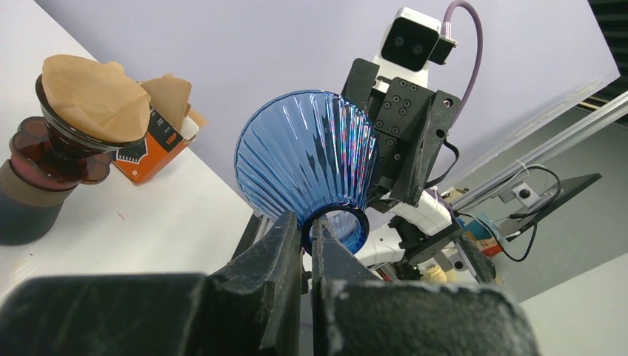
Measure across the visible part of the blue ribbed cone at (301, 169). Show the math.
Actual size ~ 7.6 cm
Edges: (235, 161), (371, 178)
Size in the image = sqrt((371 - 235)**2 + (178 - 161)**2) = 137 px
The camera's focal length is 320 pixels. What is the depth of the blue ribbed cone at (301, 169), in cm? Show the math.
Depth = focal length * actual size / size in the image = 320 * 7.6 / 137 = 17.8 cm
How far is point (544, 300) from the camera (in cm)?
235.5
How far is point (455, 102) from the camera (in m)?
0.271
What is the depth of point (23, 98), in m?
0.515
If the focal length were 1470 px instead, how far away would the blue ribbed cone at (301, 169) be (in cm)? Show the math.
Depth = focal length * actual size / size in the image = 1470 * 7.6 / 137 = 81.5 cm
